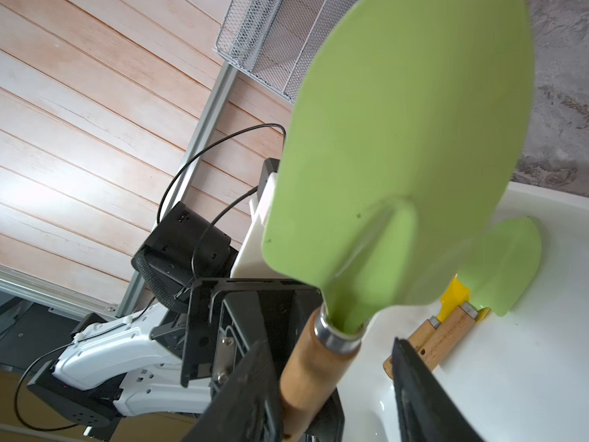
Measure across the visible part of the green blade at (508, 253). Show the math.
True size ≈ 10.2 cm
Edge pixels: (475, 308), (530, 218)
Size in pixels = √((530 − 475)² + (308 − 218)²) = 105 px
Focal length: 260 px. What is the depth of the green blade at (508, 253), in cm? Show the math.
Depth = focal length × true size ÷ size in pixels = 260 × 10.2 ÷ 105 = 25.3 cm
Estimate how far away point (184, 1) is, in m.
0.51
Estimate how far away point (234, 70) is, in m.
0.55
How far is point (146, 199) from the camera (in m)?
0.58
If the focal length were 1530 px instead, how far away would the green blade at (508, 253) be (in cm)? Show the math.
Depth = focal length × true size ÷ size in pixels = 1530 × 10.2 ÷ 105 = 148.6 cm
